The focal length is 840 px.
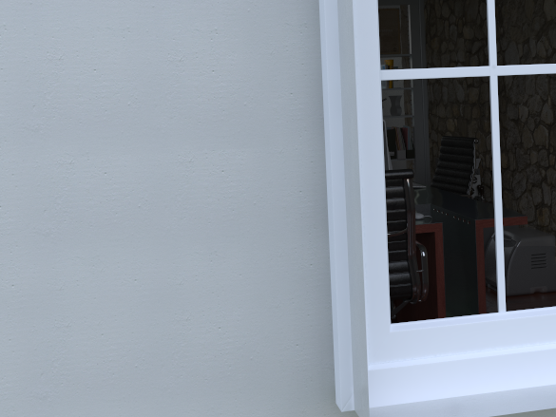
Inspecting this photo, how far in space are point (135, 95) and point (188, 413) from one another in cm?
72

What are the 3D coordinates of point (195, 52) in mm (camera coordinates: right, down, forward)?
(-183, -344, 1849)

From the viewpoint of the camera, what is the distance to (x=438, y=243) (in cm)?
396

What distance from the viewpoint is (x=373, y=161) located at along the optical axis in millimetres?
1821

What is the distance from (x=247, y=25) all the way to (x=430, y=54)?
231 inches

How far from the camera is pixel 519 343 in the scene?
76.0 inches

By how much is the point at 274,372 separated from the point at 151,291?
338 mm

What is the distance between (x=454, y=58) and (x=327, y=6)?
538 cm

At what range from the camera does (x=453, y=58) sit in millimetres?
6902

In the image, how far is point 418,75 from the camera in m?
1.84

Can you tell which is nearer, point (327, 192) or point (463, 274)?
point (327, 192)

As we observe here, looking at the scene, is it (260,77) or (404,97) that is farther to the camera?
(404,97)

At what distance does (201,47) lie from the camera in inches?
72.8

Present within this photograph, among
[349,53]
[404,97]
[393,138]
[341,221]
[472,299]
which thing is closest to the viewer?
[349,53]

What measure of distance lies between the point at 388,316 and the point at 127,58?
801mm

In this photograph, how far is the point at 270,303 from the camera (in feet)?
6.40

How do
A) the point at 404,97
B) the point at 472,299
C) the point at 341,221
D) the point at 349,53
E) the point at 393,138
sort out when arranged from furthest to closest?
the point at 404,97 > the point at 393,138 > the point at 472,299 > the point at 341,221 > the point at 349,53

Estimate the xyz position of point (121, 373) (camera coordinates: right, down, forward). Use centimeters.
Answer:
(-34, 36, 192)

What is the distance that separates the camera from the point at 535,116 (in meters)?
5.55

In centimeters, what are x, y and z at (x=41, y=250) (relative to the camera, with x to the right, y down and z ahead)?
(-50, 9, 185)

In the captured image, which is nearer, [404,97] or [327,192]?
[327,192]

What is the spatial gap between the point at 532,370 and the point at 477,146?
482 centimetres

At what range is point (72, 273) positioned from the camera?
187 centimetres
